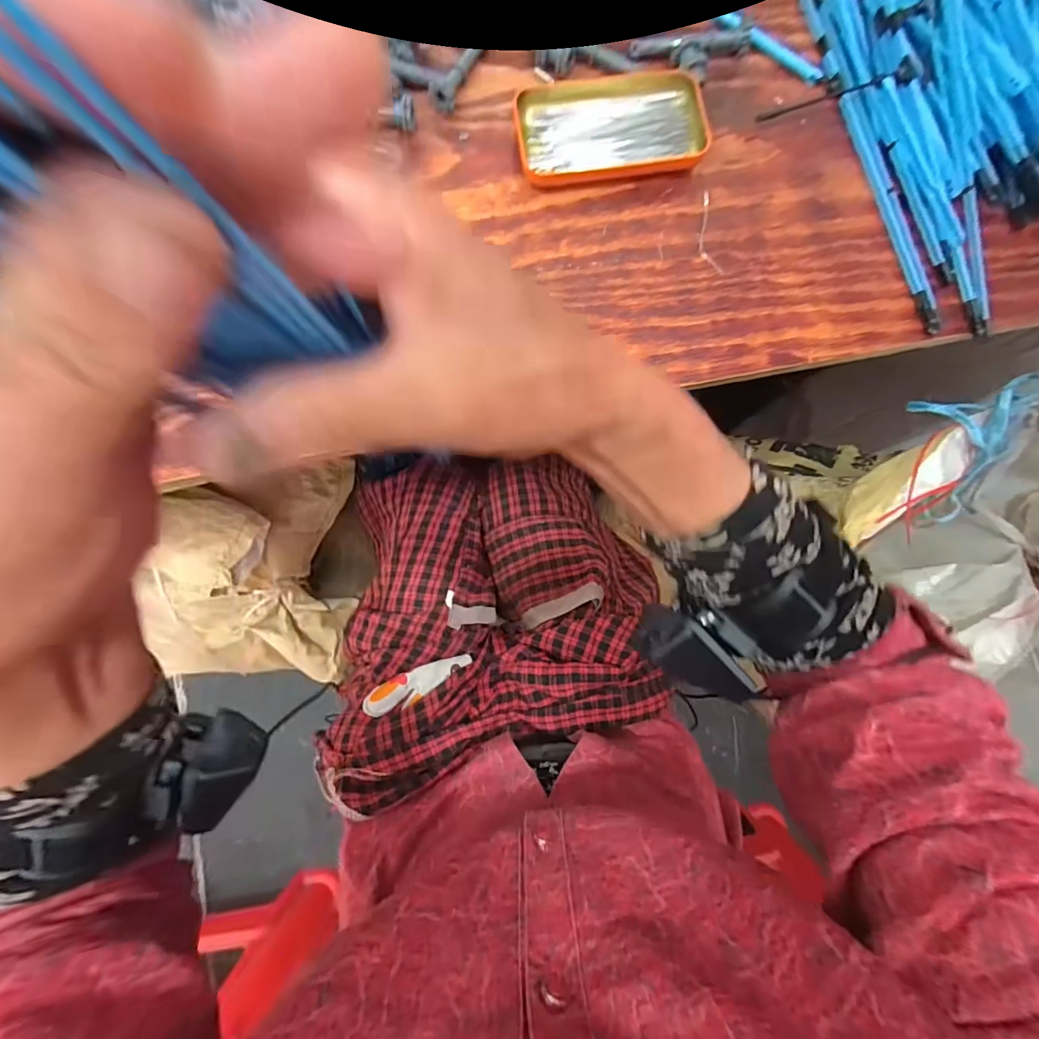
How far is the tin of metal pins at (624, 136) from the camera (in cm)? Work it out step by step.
Edges: (516, 140), (706, 115)
Physical size: about 15.0 cm
Size in pixels = sqrt((706 - 516)^2 + (140 - 115)^2) = 192 px
Focal length: about 480 px
Distance = focal length * physical size / size in pixels = 480 * 15.0 / 192 = 37.5 cm
